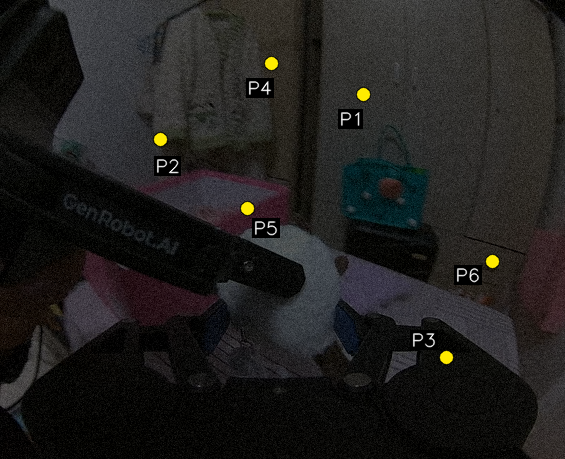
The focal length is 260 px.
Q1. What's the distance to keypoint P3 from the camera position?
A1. 5.7cm

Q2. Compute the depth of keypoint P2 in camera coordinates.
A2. 83.7cm

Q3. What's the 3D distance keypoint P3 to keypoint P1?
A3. 107.2cm

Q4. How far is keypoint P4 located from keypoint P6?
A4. 138.4cm

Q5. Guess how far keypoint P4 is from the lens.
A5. 106.8cm

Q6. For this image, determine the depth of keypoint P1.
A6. 87.8cm

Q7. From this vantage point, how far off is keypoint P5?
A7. 32.3cm

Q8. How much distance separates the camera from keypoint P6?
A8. 87.4cm

